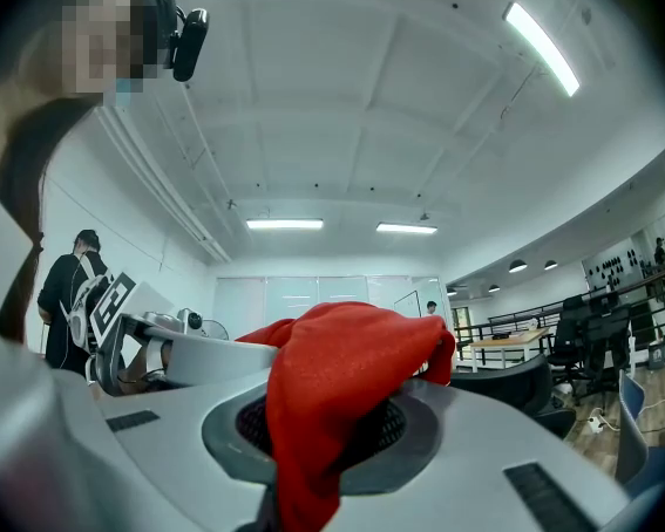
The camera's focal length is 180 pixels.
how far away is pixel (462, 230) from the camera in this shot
Its depth is about 3865 mm.

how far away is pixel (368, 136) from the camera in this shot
Its depth is about 2403 mm.

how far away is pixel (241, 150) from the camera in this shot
Its depth is about 2375 mm.

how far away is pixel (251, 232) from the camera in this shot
Its depth is about 3696 mm.

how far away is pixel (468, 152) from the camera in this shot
Its depth is about 2488 mm.

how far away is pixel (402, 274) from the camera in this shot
Its depth is about 4304 mm.

